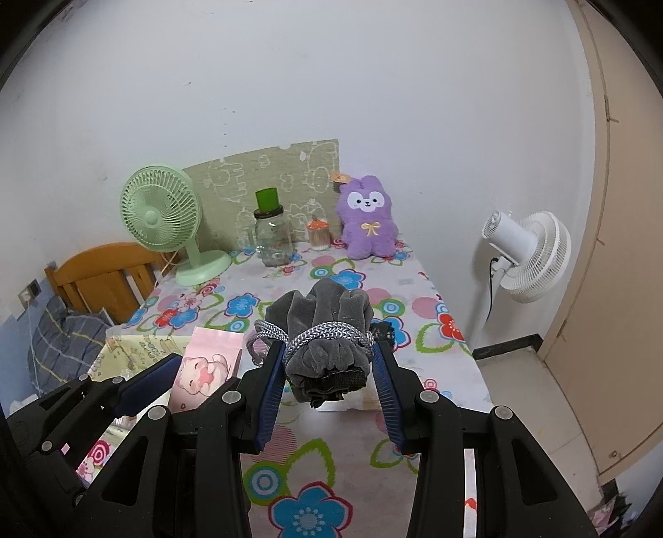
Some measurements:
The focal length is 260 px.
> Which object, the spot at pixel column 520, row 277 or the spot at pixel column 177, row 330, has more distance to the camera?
spot at pixel column 520, row 277
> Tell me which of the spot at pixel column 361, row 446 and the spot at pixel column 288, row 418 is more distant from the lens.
spot at pixel column 288, row 418
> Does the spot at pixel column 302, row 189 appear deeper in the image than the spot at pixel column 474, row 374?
Yep
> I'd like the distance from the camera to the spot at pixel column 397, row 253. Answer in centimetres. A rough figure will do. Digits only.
62
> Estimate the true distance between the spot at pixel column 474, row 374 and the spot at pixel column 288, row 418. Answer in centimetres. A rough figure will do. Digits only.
26
